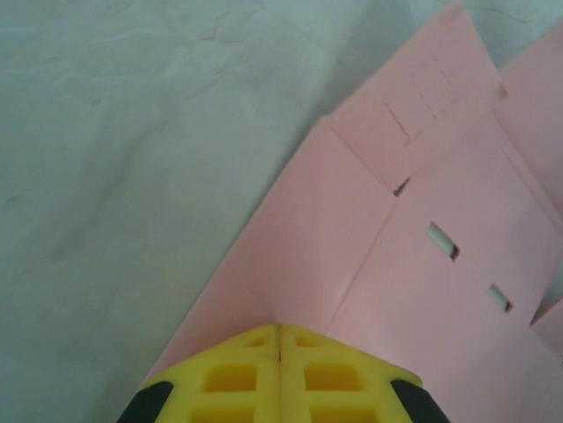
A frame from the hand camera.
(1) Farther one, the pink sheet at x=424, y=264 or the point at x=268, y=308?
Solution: pink sheet at x=424, y=264
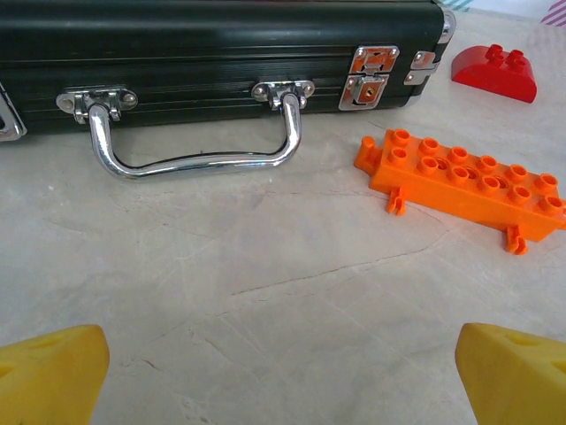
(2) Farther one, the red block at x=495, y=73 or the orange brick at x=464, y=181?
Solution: red block
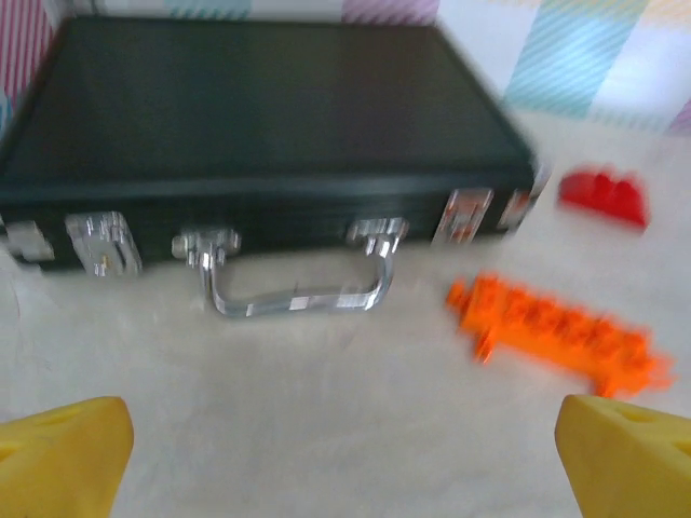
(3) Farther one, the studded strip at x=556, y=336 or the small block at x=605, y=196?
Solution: small block
